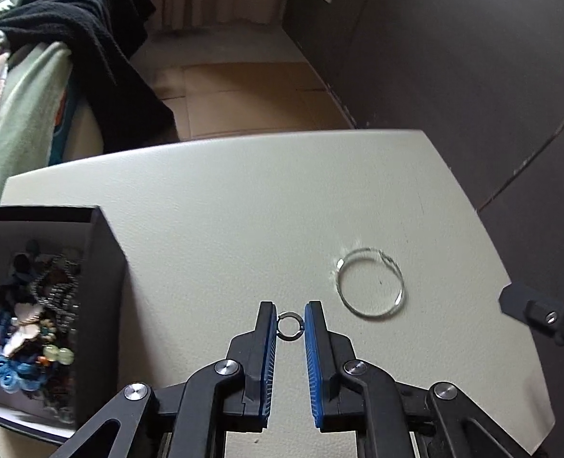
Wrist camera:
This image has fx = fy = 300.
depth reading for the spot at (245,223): 20 cm
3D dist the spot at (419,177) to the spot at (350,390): 24 cm
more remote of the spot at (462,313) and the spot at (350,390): the spot at (462,313)
